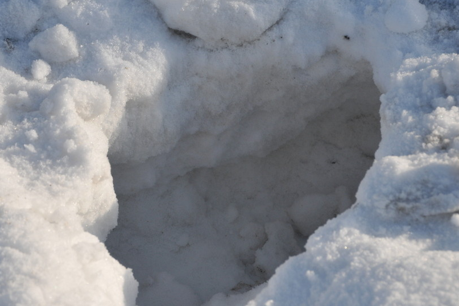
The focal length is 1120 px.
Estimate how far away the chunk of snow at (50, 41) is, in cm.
114.0
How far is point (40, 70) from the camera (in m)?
1.133
